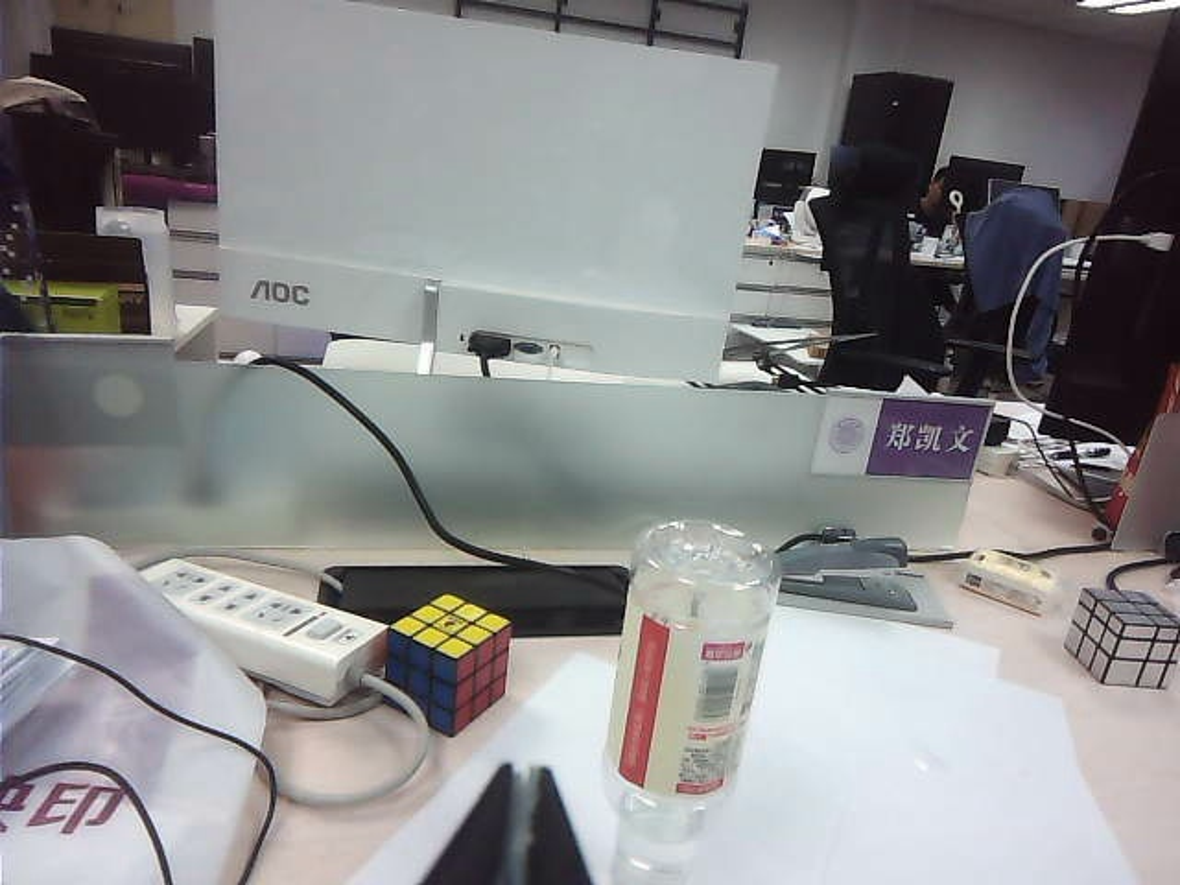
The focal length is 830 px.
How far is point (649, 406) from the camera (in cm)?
76.2
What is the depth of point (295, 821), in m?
0.452
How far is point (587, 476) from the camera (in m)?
0.775
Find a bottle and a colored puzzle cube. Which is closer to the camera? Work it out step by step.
Bottle: pixel (703, 594), depth ≈ 34.5 cm
Colored puzzle cube: pixel (448, 646), depth ≈ 52.1 cm
Compare the depths: 34.5 < 52.1
Answer: bottle
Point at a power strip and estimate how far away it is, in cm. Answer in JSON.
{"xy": [305, 646], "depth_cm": 52.7}
